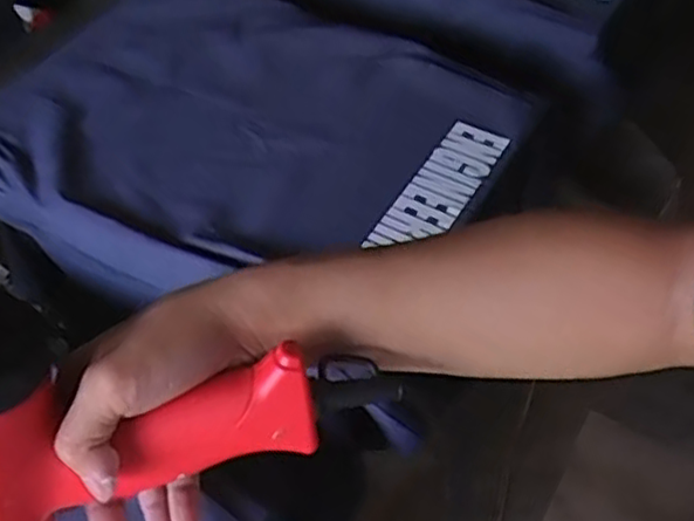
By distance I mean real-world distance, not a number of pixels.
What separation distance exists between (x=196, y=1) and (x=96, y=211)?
1.253 ft

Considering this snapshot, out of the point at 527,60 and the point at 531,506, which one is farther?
the point at 531,506

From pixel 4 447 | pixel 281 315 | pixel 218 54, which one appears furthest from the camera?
pixel 218 54

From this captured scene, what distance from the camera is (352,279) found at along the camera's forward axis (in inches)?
14.64

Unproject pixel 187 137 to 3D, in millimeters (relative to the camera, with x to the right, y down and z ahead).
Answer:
(-172, -133, 822)

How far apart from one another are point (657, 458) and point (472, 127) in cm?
94.7

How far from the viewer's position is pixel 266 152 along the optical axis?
812 mm

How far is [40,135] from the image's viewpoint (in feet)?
2.684

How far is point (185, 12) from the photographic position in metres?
0.973

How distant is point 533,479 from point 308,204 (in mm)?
989

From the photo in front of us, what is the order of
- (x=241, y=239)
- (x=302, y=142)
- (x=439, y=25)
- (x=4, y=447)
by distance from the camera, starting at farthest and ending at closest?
1. (x=439, y=25)
2. (x=302, y=142)
3. (x=241, y=239)
4. (x=4, y=447)

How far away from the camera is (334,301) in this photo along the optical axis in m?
0.369

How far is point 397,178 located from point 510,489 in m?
0.949

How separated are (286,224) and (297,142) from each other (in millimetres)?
122

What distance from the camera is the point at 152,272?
0.725m

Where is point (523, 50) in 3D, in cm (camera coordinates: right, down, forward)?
(22.3, -26.5, 98.2)

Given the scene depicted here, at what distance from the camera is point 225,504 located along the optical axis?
0.568 meters

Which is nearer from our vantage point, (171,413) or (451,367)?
(171,413)

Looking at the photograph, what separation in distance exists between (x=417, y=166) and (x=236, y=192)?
7.36 inches

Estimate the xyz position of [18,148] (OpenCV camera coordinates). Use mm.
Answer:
(-353, -121, 809)

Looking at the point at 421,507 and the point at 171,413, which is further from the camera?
the point at 421,507

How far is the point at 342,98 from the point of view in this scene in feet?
2.760

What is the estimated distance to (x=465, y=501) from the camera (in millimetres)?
1490
